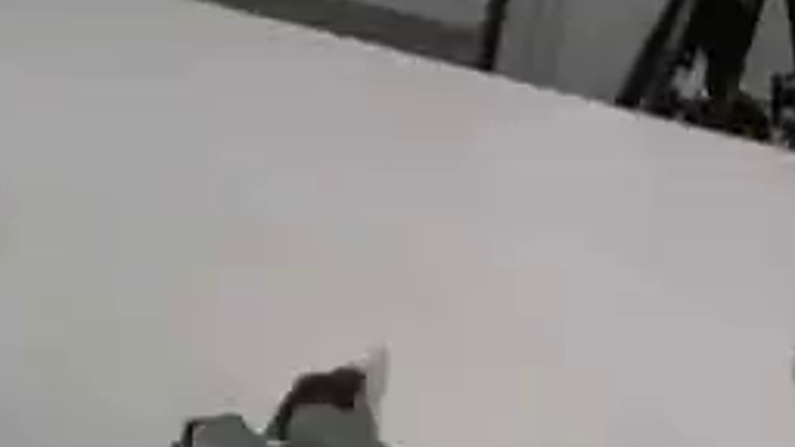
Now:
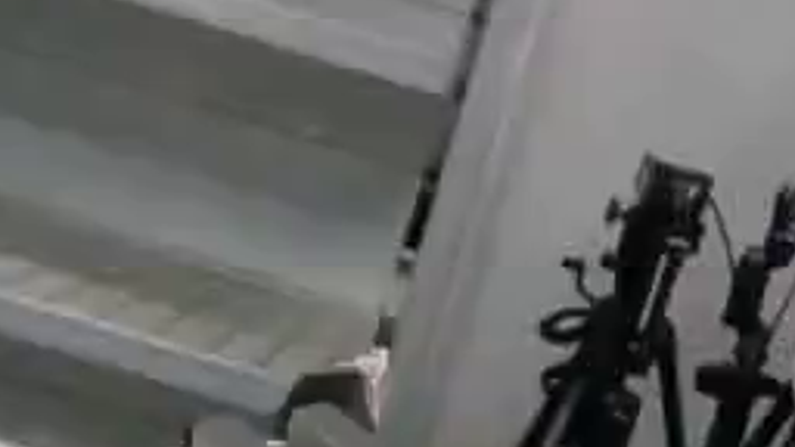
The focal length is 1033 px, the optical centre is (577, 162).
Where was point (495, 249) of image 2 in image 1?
out of view
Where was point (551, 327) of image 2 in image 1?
out of view
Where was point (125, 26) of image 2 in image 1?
out of view
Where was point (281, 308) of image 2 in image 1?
out of view
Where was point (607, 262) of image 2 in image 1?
out of view
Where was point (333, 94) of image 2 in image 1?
out of view
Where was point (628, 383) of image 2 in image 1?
out of view
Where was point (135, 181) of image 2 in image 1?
out of view
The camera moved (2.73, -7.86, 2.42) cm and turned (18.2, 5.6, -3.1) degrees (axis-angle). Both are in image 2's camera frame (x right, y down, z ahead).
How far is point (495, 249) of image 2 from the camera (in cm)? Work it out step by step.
Match in image 1: out of view, so can't triangulate
Depth by eye: about 154.9 cm
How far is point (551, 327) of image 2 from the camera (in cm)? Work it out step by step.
Match in image 1: out of view, so can't triangulate
Depth by eye: about 134.1 cm
